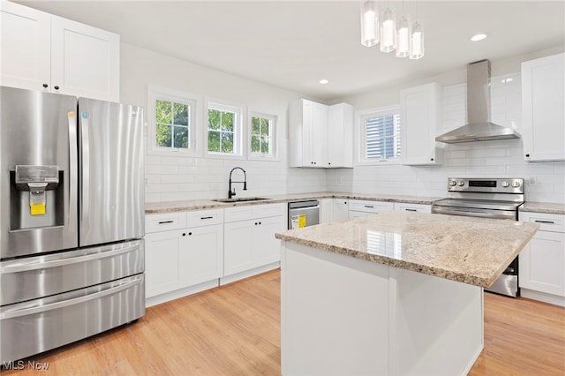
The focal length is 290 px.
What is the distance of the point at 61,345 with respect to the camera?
199cm

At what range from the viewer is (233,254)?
324 centimetres

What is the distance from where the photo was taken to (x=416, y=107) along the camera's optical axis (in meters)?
3.86

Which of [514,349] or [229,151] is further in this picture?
[229,151]

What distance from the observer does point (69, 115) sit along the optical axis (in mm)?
2014

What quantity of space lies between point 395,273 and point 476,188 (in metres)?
3.16

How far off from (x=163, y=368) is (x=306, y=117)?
3.67m

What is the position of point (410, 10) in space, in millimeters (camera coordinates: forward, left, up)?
(2398, -1065, 1485)

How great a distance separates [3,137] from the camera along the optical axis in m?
1.78

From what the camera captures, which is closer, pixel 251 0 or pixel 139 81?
pixel 251 0

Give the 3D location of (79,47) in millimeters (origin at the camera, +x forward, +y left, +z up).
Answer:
(2338, 1656, 1146)

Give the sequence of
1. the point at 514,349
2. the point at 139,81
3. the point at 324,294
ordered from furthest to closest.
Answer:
the point at 139,81
the point at 514,349
the point at 324,294

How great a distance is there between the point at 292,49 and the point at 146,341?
305 centimetres

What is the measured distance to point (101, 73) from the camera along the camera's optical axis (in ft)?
8.03

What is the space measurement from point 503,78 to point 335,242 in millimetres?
3519

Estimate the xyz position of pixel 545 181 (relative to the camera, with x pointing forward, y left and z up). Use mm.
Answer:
(3150, -2879, 73)

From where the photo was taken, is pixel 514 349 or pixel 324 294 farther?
pixel 514 349

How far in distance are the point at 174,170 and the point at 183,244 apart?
0.97 m

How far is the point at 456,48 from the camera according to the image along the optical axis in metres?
3.12

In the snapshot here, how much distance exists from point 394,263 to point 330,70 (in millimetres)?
3269

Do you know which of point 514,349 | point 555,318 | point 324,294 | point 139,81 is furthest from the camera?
point 139,81

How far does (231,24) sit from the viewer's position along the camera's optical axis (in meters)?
2.61

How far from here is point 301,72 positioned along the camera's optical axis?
386cm
